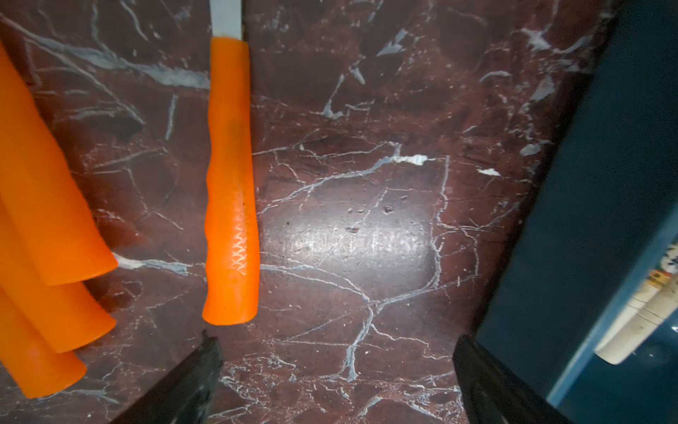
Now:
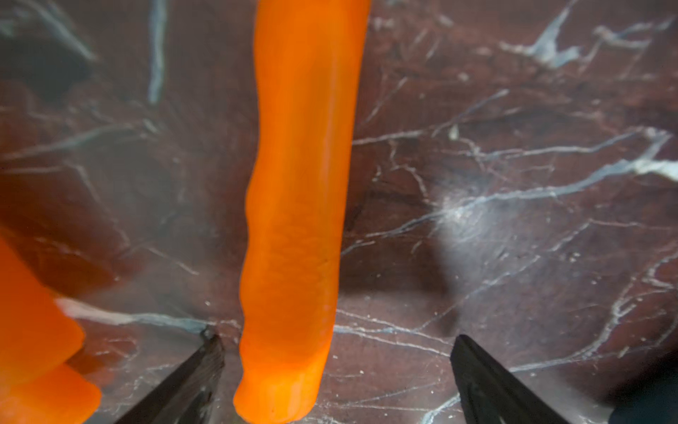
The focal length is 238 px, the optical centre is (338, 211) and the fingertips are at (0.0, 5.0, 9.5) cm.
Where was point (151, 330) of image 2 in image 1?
[152, 273]
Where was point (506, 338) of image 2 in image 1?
[378, 272]
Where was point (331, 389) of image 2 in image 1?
[272, 324]
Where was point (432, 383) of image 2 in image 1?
[341, 315]
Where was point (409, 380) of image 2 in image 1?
[325, 312]
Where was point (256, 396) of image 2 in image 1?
[215, 299]
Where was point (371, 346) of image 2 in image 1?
[292, 281]
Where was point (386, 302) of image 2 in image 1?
[293, 245]
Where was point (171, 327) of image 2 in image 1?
[165, 270]
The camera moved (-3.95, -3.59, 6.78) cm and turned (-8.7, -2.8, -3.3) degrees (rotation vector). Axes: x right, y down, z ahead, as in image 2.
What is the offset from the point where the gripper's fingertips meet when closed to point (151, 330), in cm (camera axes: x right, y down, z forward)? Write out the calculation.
In image 1: (152, 273)
Lens distortion: small
Corrected for the turn = (152, 273) rotated by (8.7, 2.8, 3.3) degrees = (172, 224)
Disparity in y = 224 − 330 = -106 px
Pixels from centre = 224 − 211 = 13 px
Depth = (focal length × move down − pixels from centre × move ahead) ÷ disparity = (238 × (-3.59) − 13 × 6.78) ÷ (-106) = (-854.42 − 88.14) ÷ (-106) = -942.56 ÷ (-106) = 8.9 cm
Right of the camera ≈ -7.0 cm
Down from the camera ≈ 4.2 cm
Offset = (right, down, depth) − fingertips = (-7.0, 4.2, 8.9) − (0.0, 5.0, 9.5) = (-7.0, -0.8, -0.6) cm
Is that point where the fingertips would close? no
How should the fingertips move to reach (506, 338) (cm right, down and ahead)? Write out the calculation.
In image 1: (378, 272)
Lens distortion: small
Corrected for the turn = (378, 272) rotated by (8.7, 2.8, 3.3) degrees = (386, 238)
Disparity in x = 386 − 506 = -120 px
Pixels from centre = 386 − 338 = 48 px
Depth = (focal length × move right − pixels from centre × move ahead) ÷ disparity = (238 × (-3.95) − 48 × 6.78) ÷ (-120) = (-940.1 − 325.44) ÷ (-120) = -1265.54 ÷ (-120) = 10.5 cm
Right of the camera ≈ 7.4 cm
Down from the camera ≈ 5.2 cm
Offset = (right, down, depth) − fingertips = (7.4, 5.2, 10.5) − (0.0, 5.0, 9.5) = (7.4, 0.2, 1.0) cm
Is that point where the fingertips would close? no
